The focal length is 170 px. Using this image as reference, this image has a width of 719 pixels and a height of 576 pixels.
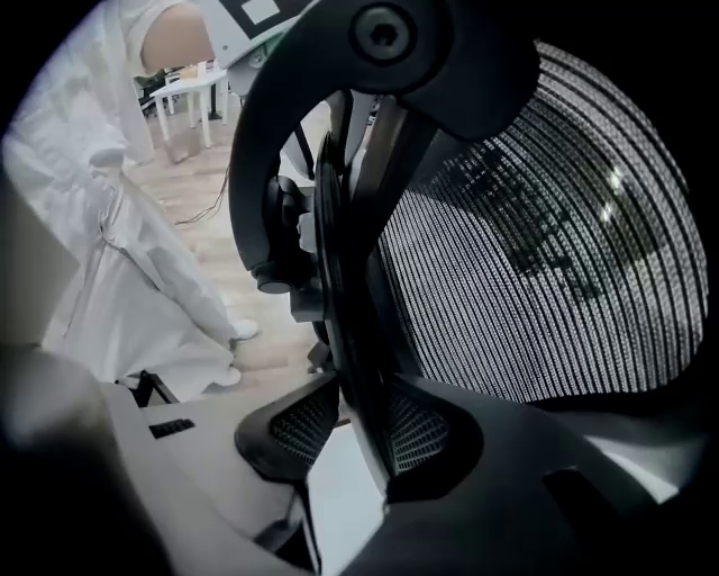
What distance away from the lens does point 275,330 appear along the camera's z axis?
956 mm

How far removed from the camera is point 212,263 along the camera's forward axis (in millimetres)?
894

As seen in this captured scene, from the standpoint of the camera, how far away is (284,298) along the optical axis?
1.056 m

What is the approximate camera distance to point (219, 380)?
2.243 ft

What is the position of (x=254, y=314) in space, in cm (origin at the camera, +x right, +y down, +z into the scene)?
(-64.1, 17.2, 92.7)

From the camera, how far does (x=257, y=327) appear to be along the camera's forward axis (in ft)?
2.969

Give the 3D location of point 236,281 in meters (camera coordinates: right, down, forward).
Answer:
(-0.782, -0.027, 0.937)

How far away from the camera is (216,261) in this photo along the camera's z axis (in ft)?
2.986

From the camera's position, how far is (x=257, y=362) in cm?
83.7

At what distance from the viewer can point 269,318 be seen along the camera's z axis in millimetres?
962

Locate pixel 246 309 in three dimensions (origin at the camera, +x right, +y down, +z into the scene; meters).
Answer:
(-0.687, 0.145, 0.913)

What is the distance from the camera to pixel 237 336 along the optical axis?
82.3cm
